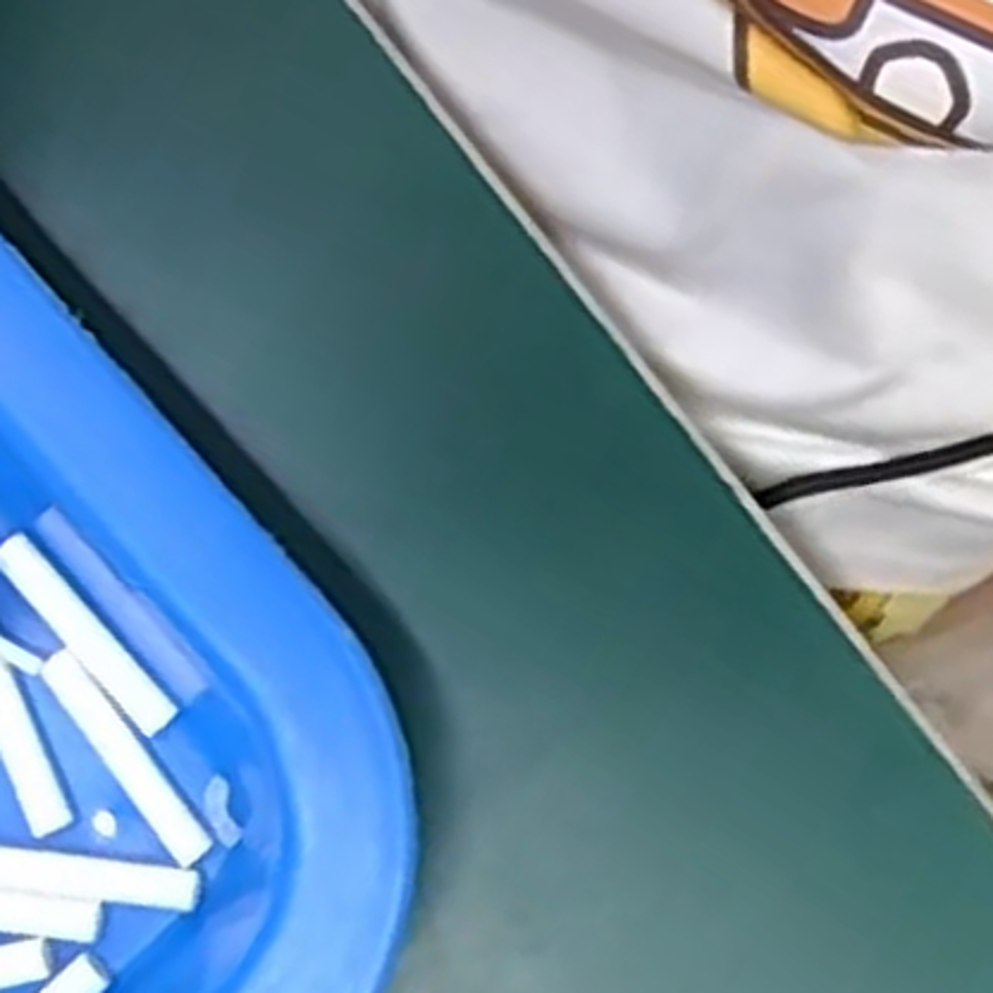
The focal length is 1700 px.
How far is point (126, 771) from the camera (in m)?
0.205
